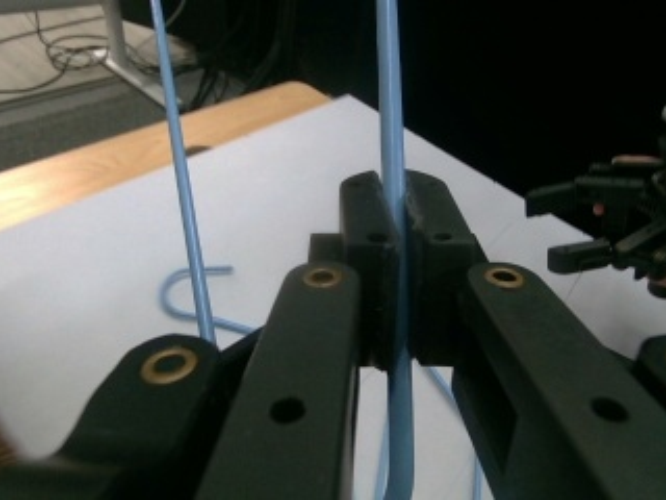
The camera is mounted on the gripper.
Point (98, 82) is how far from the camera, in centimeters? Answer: 173.9 centimeters, roughly.
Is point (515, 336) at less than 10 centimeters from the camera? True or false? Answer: True.
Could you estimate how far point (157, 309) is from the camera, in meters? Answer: The depth is 0.348 meters.
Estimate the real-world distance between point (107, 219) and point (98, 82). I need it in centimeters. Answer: roughly 162.0 centimeters
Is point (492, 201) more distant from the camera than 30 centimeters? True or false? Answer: True.
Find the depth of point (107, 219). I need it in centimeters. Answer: Close to 40.2 centimeters.
